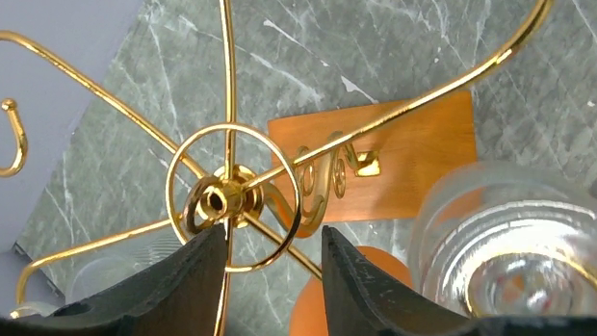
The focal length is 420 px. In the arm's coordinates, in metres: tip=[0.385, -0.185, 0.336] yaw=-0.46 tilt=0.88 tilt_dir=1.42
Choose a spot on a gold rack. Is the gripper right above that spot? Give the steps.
Gold rack: at (230, 194)
Where the gripper would land: (382, 186)
Error right in the picture ≈ -0.015 m
Error up in the picture ≈ 0.014 m
Picture right, in the arm's axes = (cos(yaw), sin(yaw)) = (cos(-0.46), sin(-0.46)) = (0.896, -0.444)
Picture up, in the arm's axes = (-sin(yaw), cos(yaw)) = (0.444, 0.896)
Move = error right * picture right + error up * picture up = -0.015 * (0.896, -0.444) + 0.014 * (0.444, 0.896) = (-0.007, 0.019) m
New position = tip + move = (0.385, -0.185) + (-0.007, 0.019) = (0.378, -0.166) m
Distance to move = sqrt((-0.007)^2 + 0.019^2) = 0.02025 m
Lined up (within 0.02 m)? 0.02025 >= 0.02, so no
